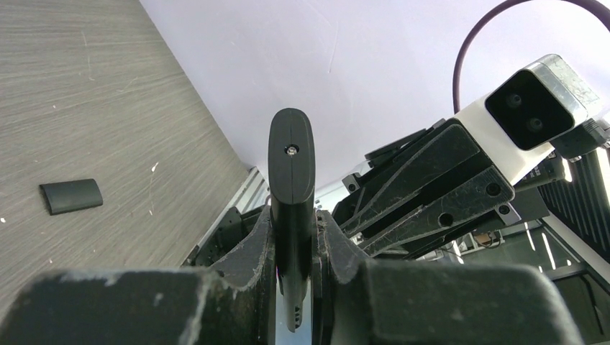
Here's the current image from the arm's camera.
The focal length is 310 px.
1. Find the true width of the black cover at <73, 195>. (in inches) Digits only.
1.5
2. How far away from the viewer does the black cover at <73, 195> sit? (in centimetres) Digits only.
38.7
